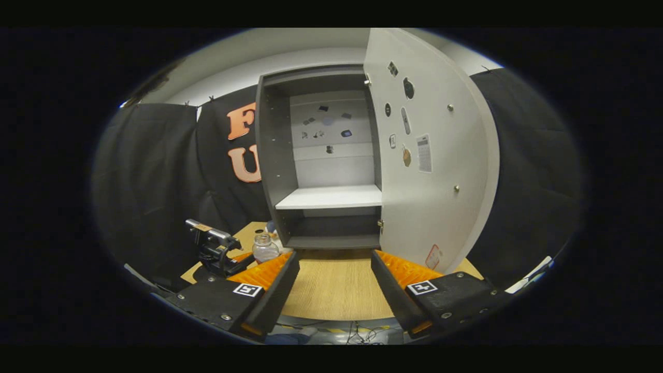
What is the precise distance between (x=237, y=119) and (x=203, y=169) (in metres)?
0.284

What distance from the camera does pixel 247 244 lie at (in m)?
0.441

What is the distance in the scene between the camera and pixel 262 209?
672 millimetres

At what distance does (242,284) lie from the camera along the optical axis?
65 millimetres

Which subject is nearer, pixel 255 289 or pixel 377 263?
pixel 255 289

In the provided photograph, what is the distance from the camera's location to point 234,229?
65.6cm

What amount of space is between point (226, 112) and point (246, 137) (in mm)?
178

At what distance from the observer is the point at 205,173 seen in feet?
1.837

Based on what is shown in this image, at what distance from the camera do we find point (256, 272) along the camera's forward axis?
0.091 m

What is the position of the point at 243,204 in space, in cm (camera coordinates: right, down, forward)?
(-38.9, 7.1, 64.6)

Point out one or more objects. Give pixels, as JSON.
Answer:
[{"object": "open door", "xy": [429, 171]}, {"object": "cabinet", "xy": [323, 156]}, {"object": "bottle", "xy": [264, 249]}]

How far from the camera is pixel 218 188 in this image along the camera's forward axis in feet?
1.952

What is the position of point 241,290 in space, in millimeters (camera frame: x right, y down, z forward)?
(-46, 57, 59)

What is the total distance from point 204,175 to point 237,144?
217 millimetres

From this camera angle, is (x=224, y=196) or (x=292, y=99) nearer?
(x=292, y=99)

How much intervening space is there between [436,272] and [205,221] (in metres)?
0.717

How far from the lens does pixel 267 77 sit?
0.234 m

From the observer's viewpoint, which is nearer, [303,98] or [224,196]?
[303,98]
